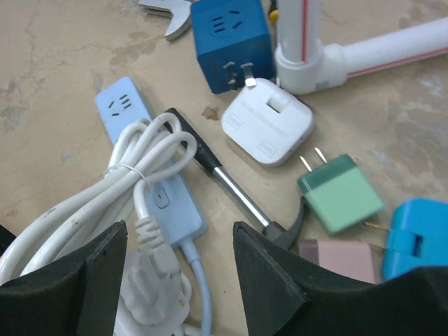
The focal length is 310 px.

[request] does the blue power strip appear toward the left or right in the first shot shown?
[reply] left
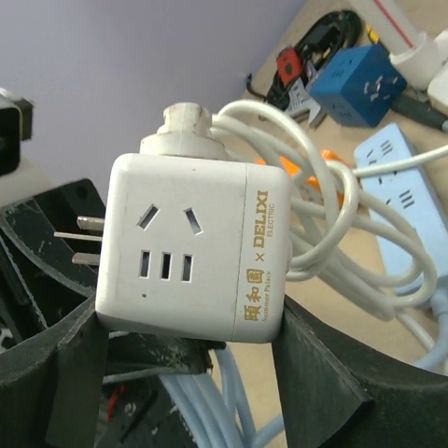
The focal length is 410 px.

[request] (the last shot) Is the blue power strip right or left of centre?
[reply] right
